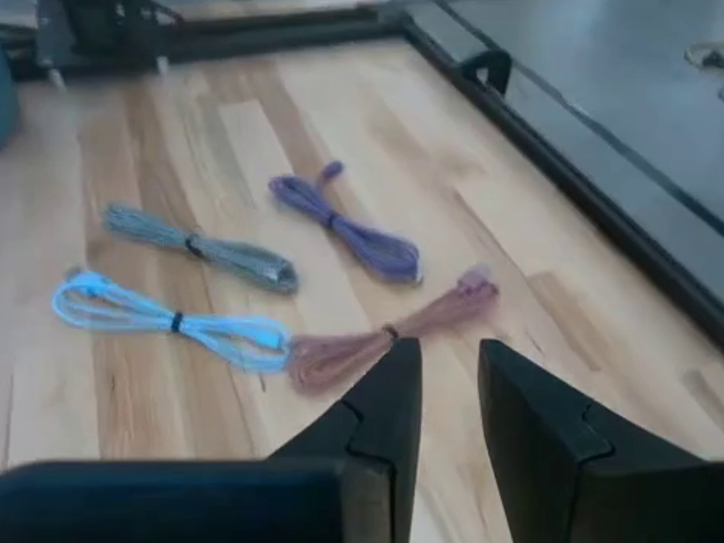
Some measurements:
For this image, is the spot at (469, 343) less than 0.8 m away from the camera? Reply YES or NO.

YES.

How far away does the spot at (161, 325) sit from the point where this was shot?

Around 0.347 m.

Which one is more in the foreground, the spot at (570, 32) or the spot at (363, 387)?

The spot at (363, 387).

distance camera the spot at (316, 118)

Around 0.535 m.

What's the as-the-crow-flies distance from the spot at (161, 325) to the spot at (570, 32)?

Around 3.143 m.

